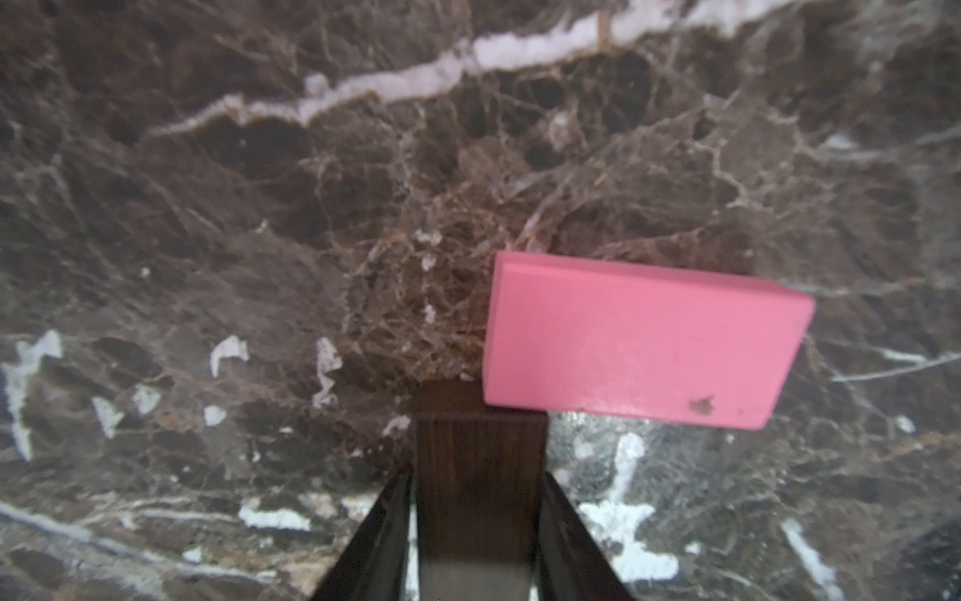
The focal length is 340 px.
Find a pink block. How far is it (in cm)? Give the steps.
Location: (615, 339)
Edges: (487, 326), (793, 358)
Size in pixels = √((793 - 487)² + (358 - 326)²) = 308 px
True size ≈ 6.1 cm
Depth = focal length · true size / size in pixels = 340 · 6.1 / 308 = 6.7 cm
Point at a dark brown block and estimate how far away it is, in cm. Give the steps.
Location: (478, 445)
Edges: (415, 489), (539, 493)
Size in pixels = √((539 - 415)² + (493 - 489)²) = 124 px
True size ≈ 2.8 cm
Depth = focal length · true size / size in pixels = 340 · 2.8 / 124 = 7.7 cm
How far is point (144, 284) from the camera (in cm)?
7.9
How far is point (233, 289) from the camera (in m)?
0.079
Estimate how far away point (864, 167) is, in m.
0.070
